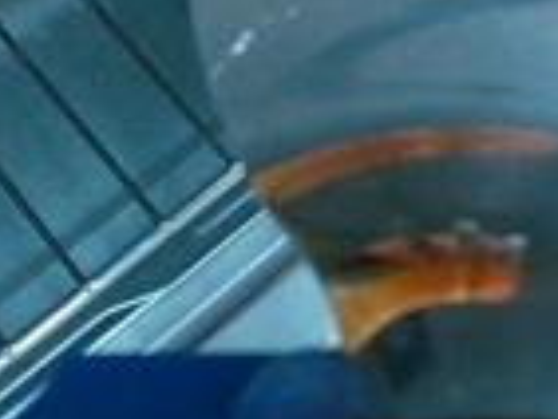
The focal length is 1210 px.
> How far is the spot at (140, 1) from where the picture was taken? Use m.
0.282
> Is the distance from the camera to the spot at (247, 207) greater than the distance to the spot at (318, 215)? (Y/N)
Y.
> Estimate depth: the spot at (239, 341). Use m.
0.287
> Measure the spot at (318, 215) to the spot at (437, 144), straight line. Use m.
0.011
